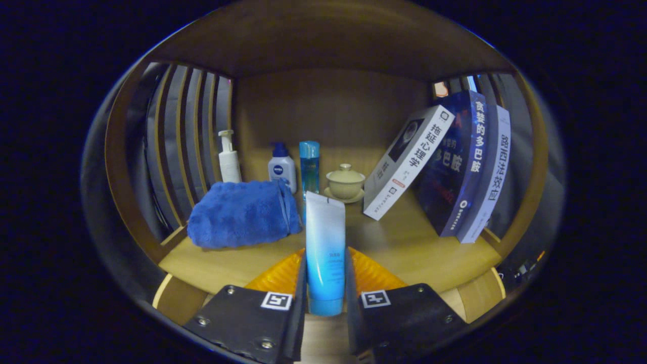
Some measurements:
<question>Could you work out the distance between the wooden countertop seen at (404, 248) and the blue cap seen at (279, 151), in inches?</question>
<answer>Estimated: 12.6 inches.</answer>
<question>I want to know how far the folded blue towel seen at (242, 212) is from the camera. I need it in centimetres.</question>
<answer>20.0 centimetres, roughly.</answer>
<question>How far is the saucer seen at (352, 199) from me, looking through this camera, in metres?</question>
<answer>Close to 0.336 metres.</answer>
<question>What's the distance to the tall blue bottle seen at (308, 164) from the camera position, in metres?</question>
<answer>It's about 0.326 metres away.</answer>
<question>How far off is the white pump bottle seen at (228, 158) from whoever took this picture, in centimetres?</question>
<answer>The camera is 31.0 centimetres from the white pump bottle seen at (228, 158).</answer>
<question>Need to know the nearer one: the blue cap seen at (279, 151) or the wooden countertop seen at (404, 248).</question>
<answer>Looks like the wooden countertop.</answer>
